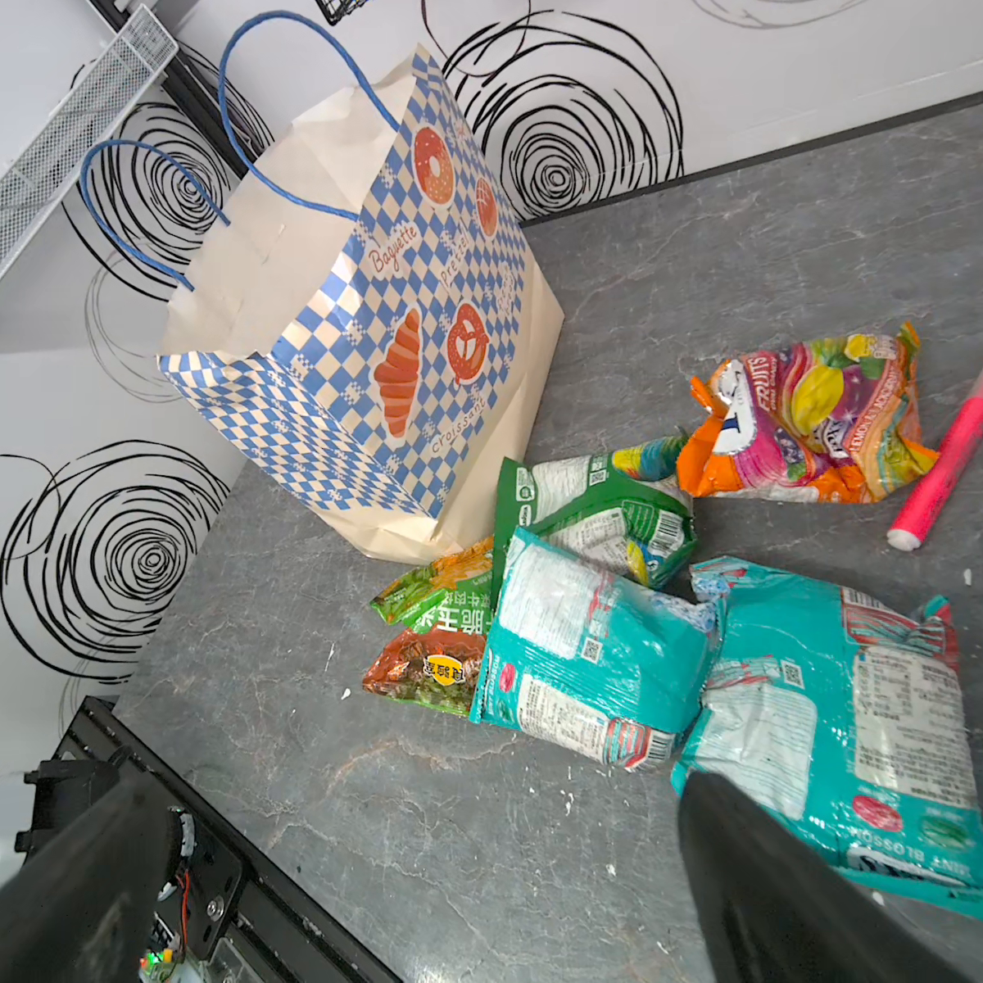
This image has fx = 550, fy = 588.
> Is my hand nearer to the red marker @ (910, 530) or to the teal packet @ (599, 657)?
The teal packet.
> Is my hand nearer to the multicoloured packet @ (812, 428) or to the green packet @ (604, 506)?
The green packet.
